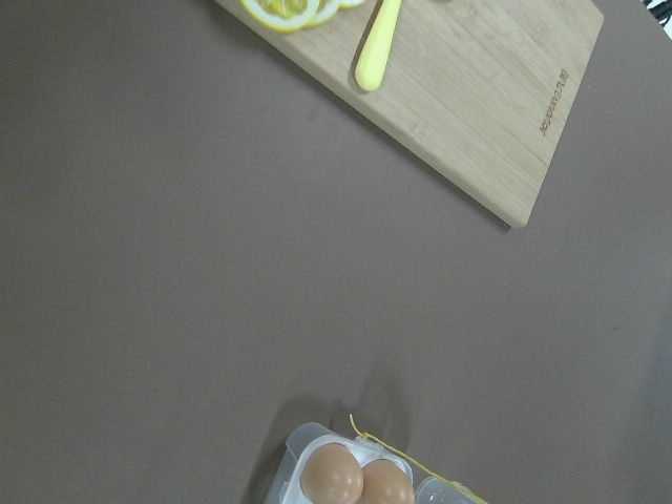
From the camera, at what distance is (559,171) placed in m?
0.494

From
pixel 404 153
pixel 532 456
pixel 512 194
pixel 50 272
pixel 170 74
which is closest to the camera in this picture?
pixel 50 272

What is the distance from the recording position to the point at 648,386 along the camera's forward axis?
0.584 m

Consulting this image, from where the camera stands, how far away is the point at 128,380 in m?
0.311

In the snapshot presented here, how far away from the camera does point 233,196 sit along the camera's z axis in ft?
1.110

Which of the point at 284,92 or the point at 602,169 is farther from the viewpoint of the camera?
the point at 602,169

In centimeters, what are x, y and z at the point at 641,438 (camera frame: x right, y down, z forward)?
(36.5, 22.0, 58.3)

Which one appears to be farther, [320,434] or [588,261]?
[588,261]

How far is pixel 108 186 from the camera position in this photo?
0.301m

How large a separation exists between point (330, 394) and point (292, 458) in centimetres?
5.6

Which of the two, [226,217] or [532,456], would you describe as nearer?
[226,217]

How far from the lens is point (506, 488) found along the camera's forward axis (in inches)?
18.78

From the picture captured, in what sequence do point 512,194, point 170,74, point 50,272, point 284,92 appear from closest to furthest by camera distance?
point 50,272
point 170,74
point 284,92
point 512,194

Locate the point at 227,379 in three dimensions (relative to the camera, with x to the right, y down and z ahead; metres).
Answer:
(-0.076, 0.087, 0.341)

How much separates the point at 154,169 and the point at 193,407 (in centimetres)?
16.1

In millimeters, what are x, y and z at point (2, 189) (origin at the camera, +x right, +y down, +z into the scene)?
(-189, -37, 276)

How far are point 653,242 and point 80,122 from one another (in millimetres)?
607

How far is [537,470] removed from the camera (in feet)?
1.629

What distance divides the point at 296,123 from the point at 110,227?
14.7 cm

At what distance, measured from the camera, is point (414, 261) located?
1.356 ft

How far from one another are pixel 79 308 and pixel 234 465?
0.500 feet

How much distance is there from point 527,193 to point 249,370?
0.962 ft

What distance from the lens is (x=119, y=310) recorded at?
307mm
